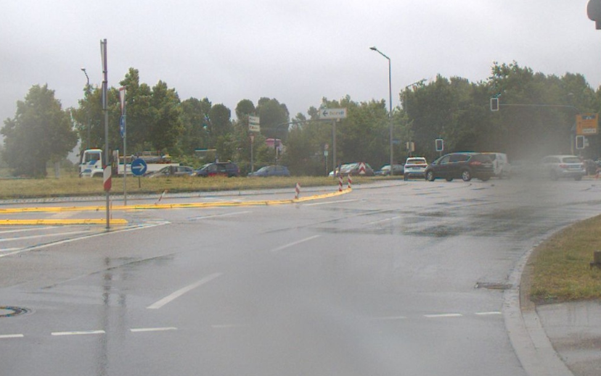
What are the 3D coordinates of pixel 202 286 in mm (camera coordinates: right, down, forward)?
(-1156, 1101, 11714)

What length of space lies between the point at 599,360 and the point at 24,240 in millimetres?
12344

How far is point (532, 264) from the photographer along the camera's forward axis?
1306 cm

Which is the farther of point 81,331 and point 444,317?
point 444,317

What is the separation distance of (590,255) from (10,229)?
11870 millimetres

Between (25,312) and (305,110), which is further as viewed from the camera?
(305,110)

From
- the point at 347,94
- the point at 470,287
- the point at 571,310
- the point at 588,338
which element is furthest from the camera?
the point at 347,94

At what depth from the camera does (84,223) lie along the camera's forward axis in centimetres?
2139

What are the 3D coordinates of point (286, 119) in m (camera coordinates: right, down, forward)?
(-0.67, -2.98, 45.46)

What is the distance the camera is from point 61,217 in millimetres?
23671

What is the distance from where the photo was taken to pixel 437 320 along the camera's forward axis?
31.3 feet

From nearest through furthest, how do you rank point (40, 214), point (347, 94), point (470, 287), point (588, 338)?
point (588, 338) → point (470, 287) → point (40, 214) → point (347, 94)

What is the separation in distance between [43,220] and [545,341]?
49.2ft

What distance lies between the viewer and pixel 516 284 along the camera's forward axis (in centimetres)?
1226

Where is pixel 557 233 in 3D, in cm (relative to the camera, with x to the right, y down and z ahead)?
(445, 75, 1739)

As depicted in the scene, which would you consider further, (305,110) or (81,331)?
(305,110)

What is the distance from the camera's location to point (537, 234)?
589 inches

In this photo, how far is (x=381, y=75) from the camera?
45540mm

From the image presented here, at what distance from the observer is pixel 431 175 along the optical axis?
61014mm

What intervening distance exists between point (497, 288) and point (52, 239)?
8.87 m

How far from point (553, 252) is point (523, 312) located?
4.52 meters

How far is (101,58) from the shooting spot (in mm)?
20364

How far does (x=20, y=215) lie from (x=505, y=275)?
15241 millimetres
